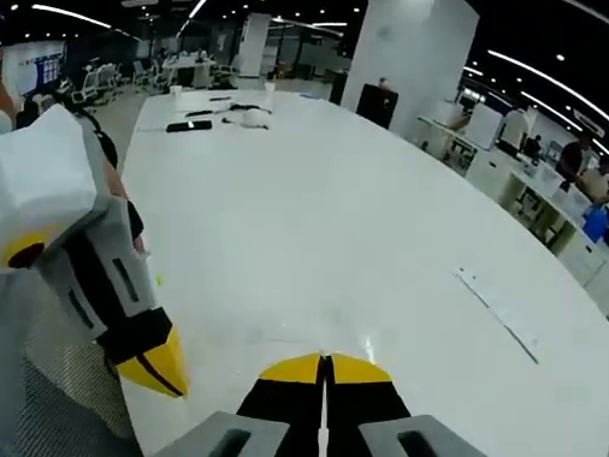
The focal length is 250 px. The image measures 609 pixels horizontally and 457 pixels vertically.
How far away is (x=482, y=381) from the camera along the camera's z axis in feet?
0.841

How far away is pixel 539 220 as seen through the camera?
2173 mm

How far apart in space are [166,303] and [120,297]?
201 millimetres

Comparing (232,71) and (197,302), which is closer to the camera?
(197,302)

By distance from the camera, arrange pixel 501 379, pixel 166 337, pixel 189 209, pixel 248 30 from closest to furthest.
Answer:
pixel 166 337 < pixel 501 379 < pixel 189 209 < pixel 248 30

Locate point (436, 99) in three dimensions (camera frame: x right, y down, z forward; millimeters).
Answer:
(1491, -1510, 2372)

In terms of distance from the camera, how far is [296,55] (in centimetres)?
485.8

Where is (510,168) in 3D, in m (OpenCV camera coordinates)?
(1.746, -0.522, 1.599)

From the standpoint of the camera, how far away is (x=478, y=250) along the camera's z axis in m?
0.518

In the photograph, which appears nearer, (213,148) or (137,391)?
(137,391)

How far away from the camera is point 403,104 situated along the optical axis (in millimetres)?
2306

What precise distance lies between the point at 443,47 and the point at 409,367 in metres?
3.069

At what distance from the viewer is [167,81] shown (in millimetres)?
3631

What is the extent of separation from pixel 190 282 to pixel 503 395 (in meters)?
0.502

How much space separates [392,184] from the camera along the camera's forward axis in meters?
0.692

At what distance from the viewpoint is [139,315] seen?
0.122 m

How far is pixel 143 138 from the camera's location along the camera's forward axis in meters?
0.670

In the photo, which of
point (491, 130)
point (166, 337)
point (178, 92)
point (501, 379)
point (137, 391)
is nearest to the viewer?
point (166, 337)

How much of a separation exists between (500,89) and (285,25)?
16.344 feet

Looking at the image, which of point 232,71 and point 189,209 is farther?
point 232,71

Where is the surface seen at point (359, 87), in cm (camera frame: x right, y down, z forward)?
(61.9, -167.4, 261.9)

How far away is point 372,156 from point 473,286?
0.569 metres

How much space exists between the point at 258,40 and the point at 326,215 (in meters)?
5.937
